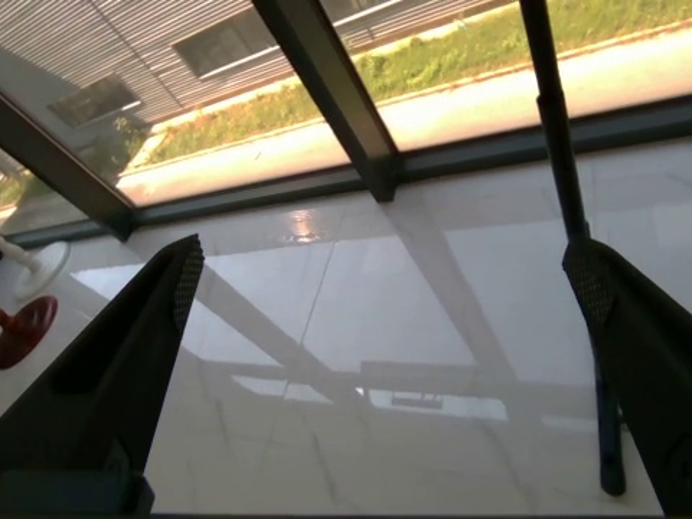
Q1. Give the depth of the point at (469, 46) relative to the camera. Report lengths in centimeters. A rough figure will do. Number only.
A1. 110

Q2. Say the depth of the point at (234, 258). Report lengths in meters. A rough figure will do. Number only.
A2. 1.46

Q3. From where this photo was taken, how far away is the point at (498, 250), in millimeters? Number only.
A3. 1055

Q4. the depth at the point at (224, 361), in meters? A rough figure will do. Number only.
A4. 1.23

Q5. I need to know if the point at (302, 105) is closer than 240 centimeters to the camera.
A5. yes

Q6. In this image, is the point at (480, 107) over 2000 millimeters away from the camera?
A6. no

